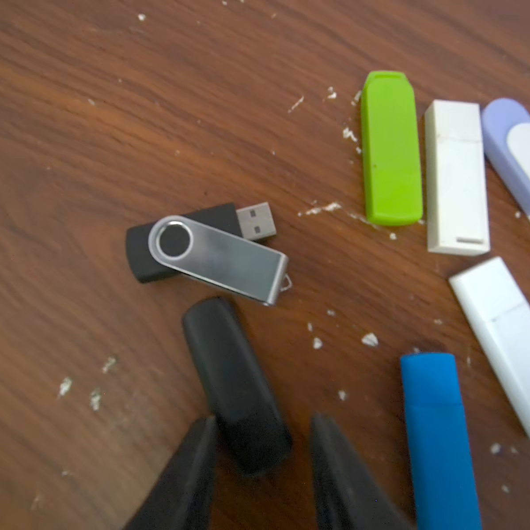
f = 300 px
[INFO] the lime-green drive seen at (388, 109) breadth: 21 millimetres.
